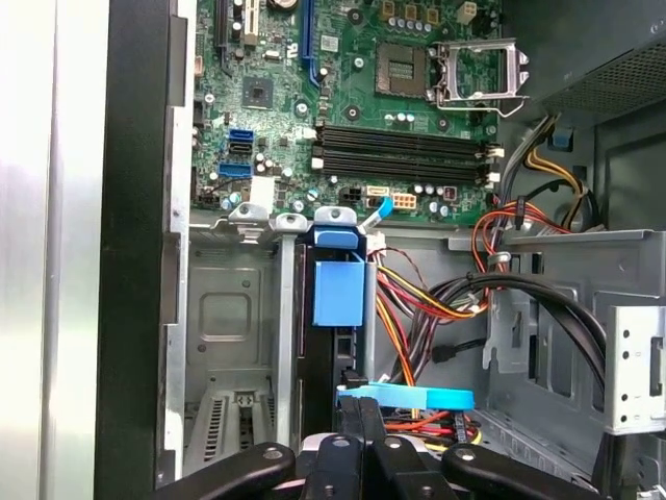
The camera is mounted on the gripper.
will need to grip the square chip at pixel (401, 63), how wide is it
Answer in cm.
4 cm
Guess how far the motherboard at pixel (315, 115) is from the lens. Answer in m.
0.31 m
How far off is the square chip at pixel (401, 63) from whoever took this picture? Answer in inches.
13 in
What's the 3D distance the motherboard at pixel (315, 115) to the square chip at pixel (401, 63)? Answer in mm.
82 mm
